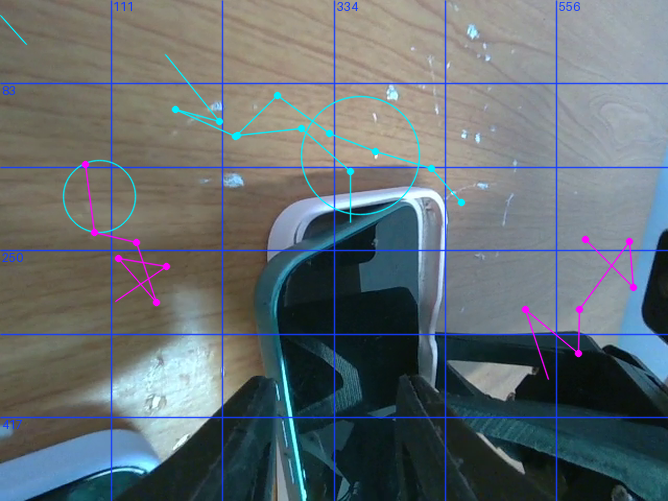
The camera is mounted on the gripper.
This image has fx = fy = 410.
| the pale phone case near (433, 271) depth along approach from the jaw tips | 7.3 centimeters |
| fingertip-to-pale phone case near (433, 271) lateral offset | 3.9 centimeters right |
